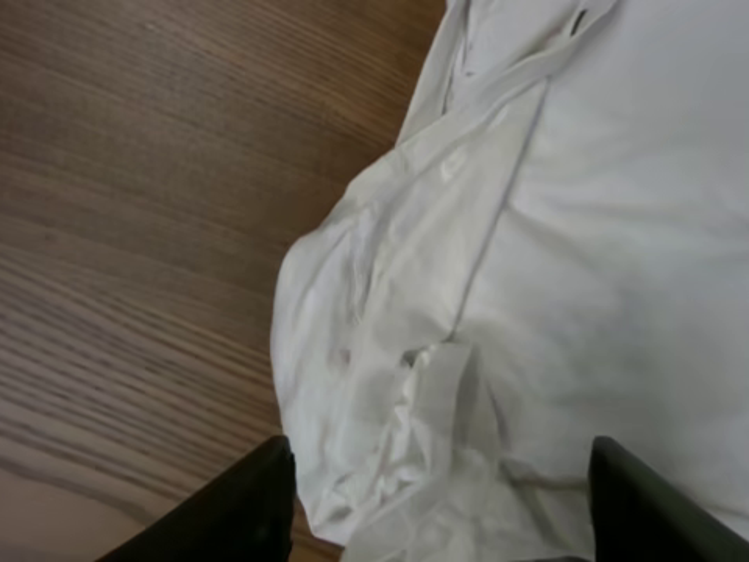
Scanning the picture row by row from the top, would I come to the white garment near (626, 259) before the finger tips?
Yes
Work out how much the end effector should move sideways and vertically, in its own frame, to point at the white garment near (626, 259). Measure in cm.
Right: 10.2 centimetres; down: 4.1 centimetres
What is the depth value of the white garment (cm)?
28.4 centimetres
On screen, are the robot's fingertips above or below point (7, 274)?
Below
